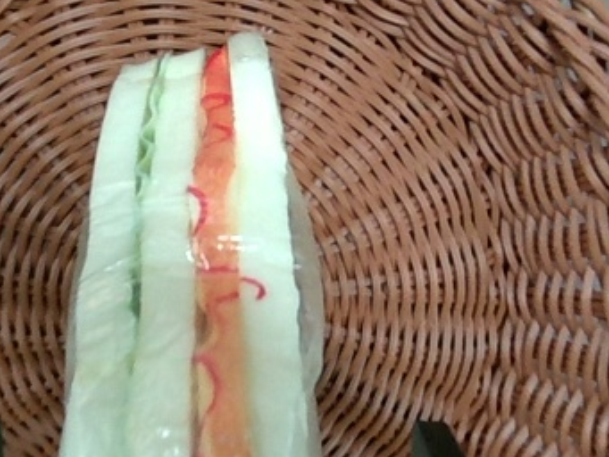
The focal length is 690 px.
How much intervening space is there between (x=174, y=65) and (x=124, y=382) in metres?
0.091

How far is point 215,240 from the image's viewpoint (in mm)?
146

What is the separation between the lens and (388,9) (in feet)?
0.720

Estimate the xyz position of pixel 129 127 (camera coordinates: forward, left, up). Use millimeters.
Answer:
(170, 44, 25)

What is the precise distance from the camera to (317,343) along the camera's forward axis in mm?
152

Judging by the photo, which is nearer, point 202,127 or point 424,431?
point 424,431

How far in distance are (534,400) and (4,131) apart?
7.57 inches

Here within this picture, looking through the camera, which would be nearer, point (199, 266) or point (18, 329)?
point (199, 266)

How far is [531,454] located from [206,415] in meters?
0.139

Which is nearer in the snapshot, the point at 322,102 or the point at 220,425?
the point at 220,425

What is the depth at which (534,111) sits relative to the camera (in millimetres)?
209

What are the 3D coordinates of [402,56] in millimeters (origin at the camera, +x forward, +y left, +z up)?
(229, -32, 57)

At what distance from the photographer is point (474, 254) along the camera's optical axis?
9.39 inches

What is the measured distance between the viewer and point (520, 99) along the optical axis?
21.3 centimetres

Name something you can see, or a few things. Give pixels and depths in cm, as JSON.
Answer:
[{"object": "basket", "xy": [493, 166], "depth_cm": 23.4}, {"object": "sandwich", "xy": [195, 363], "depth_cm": 13.3}]

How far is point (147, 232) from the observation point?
0.149 meters

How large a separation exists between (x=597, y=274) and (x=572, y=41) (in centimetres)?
7.1

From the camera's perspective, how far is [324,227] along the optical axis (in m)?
0.233
